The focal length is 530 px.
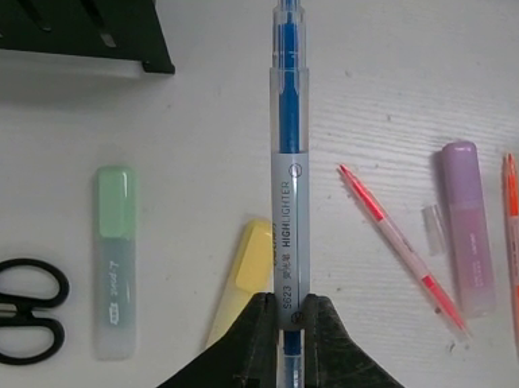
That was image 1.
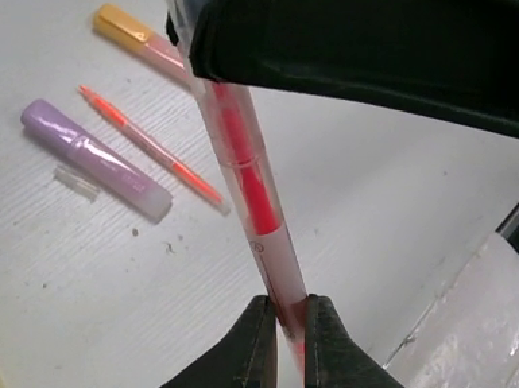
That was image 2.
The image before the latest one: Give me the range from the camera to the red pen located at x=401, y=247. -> 34.3 centimetres
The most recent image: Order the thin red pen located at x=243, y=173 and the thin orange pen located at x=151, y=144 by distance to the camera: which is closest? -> The thin red pen
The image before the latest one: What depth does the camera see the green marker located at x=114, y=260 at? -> 33.0 centimetres
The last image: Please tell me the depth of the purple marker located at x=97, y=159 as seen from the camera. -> 39.9 centimetres
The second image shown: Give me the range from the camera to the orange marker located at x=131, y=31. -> 44.1 centimetres
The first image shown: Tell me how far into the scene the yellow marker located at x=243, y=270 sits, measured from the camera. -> 32.8 centimetres
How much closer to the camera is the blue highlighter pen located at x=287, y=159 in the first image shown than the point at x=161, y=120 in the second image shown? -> 29.9 centimetres
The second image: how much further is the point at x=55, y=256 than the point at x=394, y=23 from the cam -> 28.7 centimetres
